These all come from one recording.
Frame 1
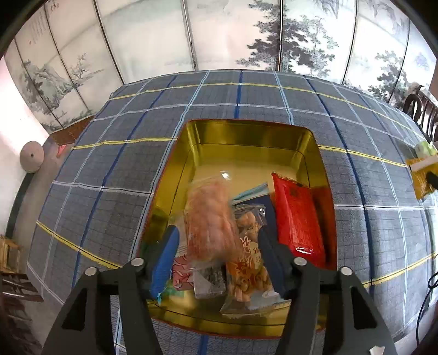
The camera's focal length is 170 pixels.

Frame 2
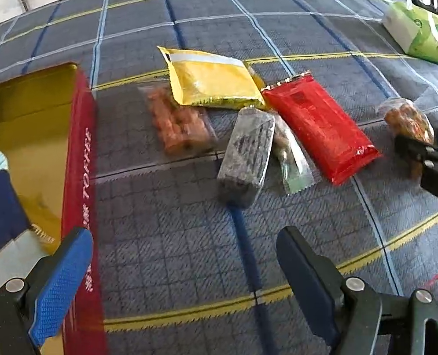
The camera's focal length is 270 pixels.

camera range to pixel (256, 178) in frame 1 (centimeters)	22
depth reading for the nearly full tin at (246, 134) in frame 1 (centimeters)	23
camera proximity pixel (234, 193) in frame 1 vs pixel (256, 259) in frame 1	pixel (256, 259) in frame 1
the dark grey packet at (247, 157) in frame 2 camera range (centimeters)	17
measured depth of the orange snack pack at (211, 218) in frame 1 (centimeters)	13
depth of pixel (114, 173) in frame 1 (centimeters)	25
